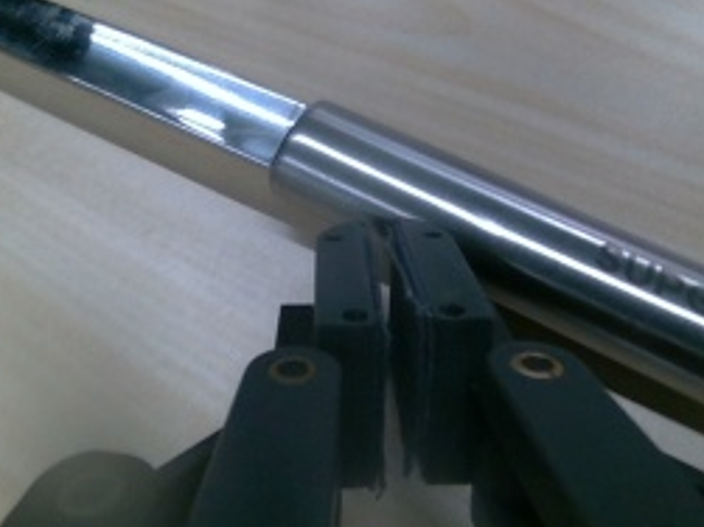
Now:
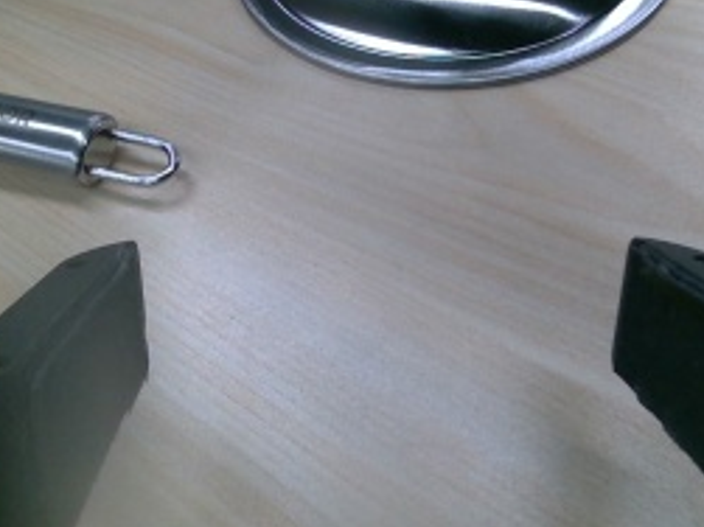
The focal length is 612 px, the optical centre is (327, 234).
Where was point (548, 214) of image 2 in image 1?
[313, 28]
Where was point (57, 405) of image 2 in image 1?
on the gripper
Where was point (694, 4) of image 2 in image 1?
out of view
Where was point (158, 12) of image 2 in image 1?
out of view
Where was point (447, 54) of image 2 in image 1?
out of view
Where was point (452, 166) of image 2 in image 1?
out of view
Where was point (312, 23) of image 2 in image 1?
out of view
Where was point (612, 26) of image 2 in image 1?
out of view
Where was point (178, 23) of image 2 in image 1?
out of view
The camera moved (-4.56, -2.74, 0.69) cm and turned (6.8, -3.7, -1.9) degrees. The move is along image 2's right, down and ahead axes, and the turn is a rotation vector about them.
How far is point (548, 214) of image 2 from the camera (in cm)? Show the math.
In image 1: (313, 28)
Lens distortion: small
Without the rotation = (313, 28) rotated by (-6.8, 3.7, 1.9) degrees = (358, 106)
Parallax in x = 358 - 548 = -190 px
Pixels from centre = 358 - 327 = 31 px
Depth = (focal length · move right - pixels from centre · move ahead) / parallax = (612 · (-4.56) - 31 · 0.69) / (-190) = (-2790.72 - 21.39) / (-190) = -2812.11 / (-190) = 14.8 cm
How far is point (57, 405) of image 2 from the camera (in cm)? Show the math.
In image 1: it moves with the camera, so can't triangulate
Depth by eye ≈ 6.9 cm
